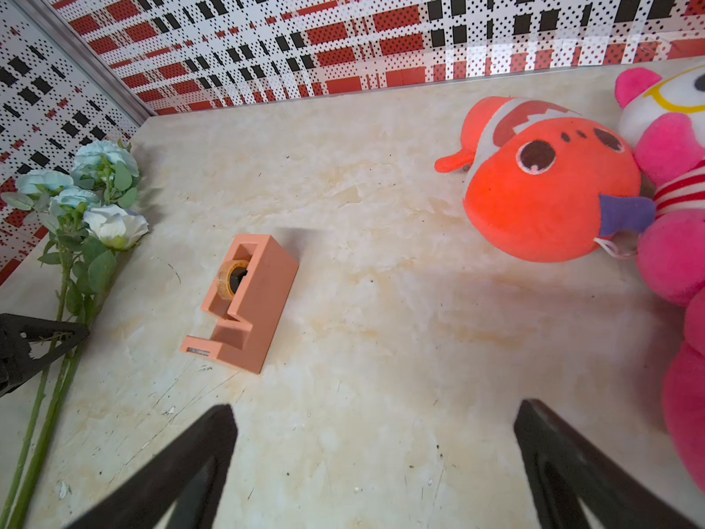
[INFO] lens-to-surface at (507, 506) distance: 18.3 cm.
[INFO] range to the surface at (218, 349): 24.8 cm.
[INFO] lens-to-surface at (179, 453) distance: 8.3 cm.
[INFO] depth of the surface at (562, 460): 7.5 cm.
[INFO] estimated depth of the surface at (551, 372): 20.8 cm.
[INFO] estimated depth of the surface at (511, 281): 24.9 cm.
